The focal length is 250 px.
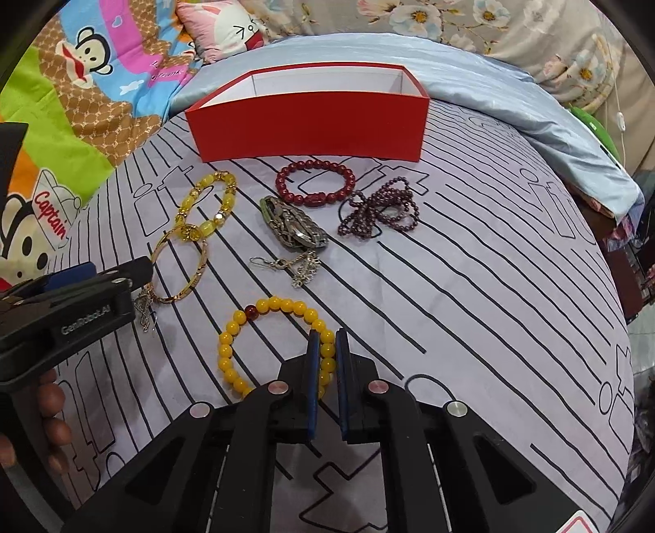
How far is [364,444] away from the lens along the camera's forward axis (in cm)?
9.8

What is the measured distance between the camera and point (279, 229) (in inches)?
6.49

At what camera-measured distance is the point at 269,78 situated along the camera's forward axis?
0.940ft

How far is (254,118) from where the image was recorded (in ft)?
0.614

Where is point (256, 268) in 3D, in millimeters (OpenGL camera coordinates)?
(-46, 5, -156)

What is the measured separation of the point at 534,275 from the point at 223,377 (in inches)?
8.28

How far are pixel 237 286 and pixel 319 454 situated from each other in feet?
0.347

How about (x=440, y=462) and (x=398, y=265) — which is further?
(x=398, y=265)

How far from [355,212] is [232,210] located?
0.316 feet

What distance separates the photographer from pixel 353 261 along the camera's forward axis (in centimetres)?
15.4

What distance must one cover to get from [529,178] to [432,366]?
0.241 meters

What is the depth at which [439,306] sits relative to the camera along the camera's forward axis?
13.4 cm

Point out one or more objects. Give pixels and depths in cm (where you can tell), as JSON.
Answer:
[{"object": "gold bangle", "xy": [179, 267]}, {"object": "metal watch", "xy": [295, 226], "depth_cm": 15.5}, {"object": "dark red bead bracelet", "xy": [315, 184]}, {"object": "earring", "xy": [295, 267], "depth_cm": 15.5}, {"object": "light blue sheet", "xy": [511, 102], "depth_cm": 29.9}, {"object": "purple bead string", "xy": [380, 209]}]

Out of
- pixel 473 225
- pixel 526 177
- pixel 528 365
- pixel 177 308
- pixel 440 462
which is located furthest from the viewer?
pixel 526 177

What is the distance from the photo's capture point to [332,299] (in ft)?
0.463

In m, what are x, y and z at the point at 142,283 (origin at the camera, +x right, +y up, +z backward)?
(-0.119, -0.005, -0.131)

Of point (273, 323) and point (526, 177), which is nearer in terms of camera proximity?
point (273, 323)

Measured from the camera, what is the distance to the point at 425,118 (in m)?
0.170
